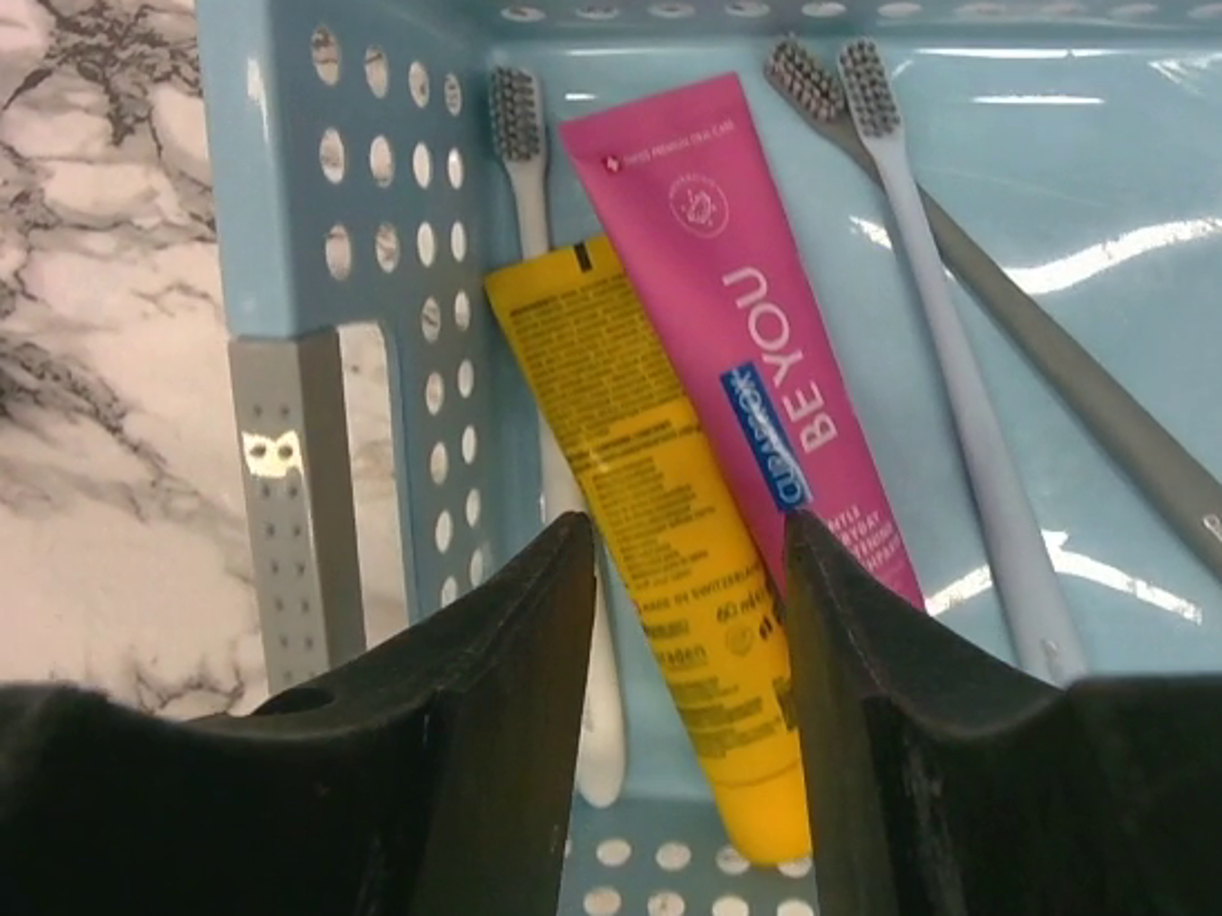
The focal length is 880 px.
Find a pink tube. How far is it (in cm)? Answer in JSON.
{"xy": [736, 325], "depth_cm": 17.9}
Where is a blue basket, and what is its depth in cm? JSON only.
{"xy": [338, 121], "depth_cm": 13.6}
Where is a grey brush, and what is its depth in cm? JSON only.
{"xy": [1093, 414], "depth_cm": 19.9}
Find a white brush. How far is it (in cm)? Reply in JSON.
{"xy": [517, 112], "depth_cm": 18.5}
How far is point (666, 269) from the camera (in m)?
0.176
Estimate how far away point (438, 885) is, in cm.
6.8
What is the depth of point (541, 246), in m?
0.199
